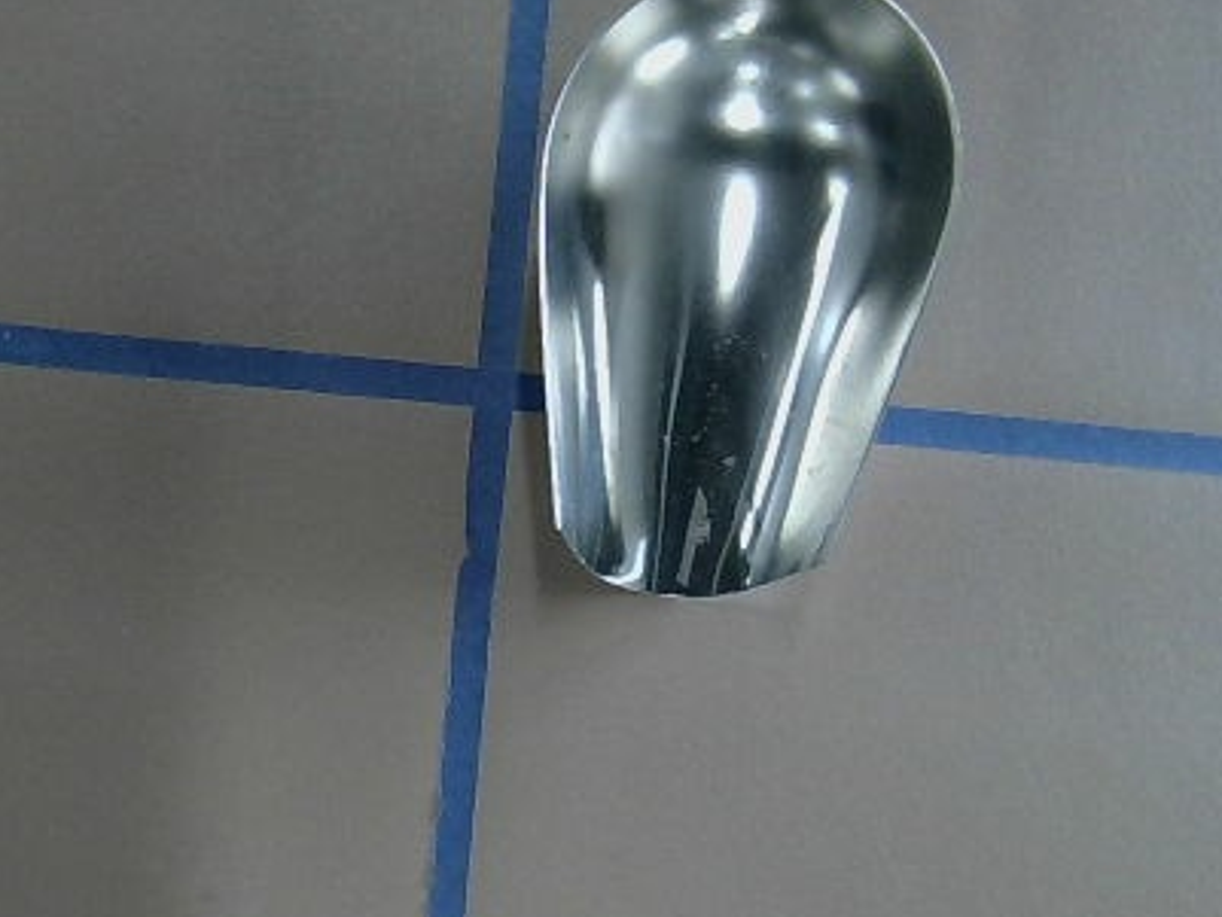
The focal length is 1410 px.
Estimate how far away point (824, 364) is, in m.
0.344
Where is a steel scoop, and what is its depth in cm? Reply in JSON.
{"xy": [751, 159], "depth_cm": 33.6}
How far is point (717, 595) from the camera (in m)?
0.372
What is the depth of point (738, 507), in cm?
35.3
